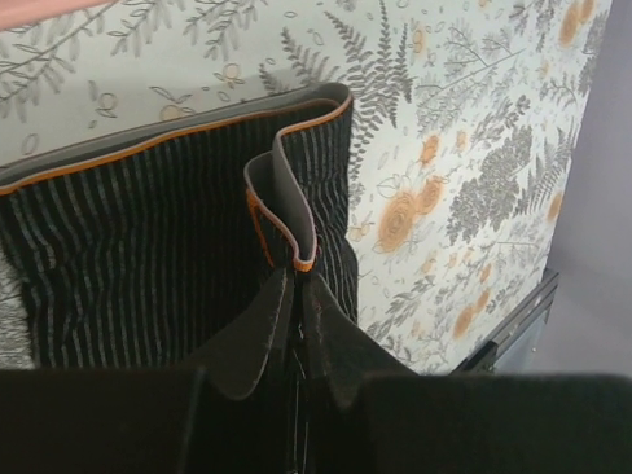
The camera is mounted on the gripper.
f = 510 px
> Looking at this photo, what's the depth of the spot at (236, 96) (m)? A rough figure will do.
0.22 meters.
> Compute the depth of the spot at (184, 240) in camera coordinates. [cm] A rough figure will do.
22 centimeters.
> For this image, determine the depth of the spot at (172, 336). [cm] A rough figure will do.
23 centimeters.
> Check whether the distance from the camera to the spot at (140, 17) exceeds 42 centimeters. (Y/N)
N.
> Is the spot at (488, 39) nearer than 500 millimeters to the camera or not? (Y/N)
Y.
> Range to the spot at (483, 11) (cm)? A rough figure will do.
35 centimeters.
